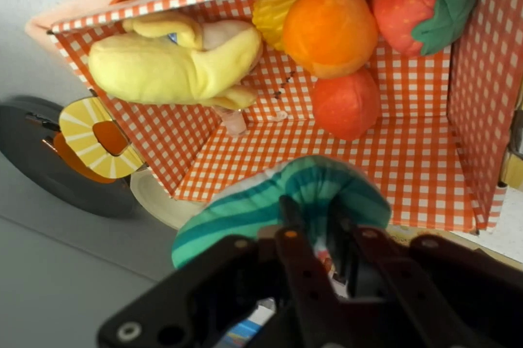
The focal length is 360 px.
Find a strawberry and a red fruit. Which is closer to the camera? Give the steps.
Strawberry: at (408, 21), depth ≈ 19.1 cm
Red fruit: at (346, 104), depth ≈ 25.5 cm
Compare the depths: 19.1 < 25.5
Answer: strawberry
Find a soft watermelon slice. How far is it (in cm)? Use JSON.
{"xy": [231, 217], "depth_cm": 17.1}
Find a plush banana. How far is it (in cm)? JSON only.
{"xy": [158, 70], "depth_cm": 23.4}
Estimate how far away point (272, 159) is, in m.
0.322
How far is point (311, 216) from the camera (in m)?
0.159
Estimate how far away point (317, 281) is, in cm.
9.5
